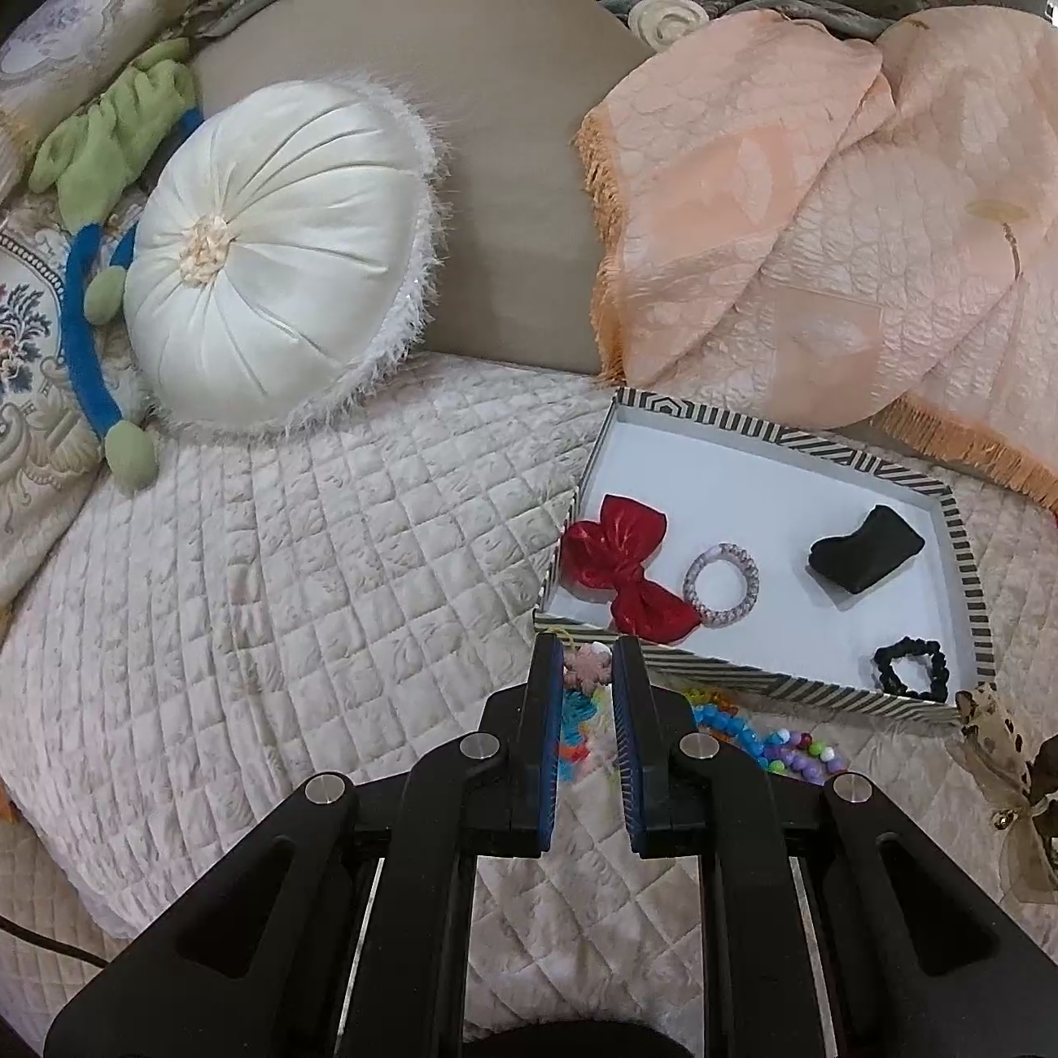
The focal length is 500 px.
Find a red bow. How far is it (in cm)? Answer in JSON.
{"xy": [631, 562], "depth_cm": 31.8}
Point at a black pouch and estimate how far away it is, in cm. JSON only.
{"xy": [867, 548], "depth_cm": 33.2}
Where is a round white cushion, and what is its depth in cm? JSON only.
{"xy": [281, 253], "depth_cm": 31.3}
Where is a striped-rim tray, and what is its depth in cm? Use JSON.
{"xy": [969, 570], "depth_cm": 32.6}
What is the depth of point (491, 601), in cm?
32.3
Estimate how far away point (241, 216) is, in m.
0.30
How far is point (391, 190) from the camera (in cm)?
32.5
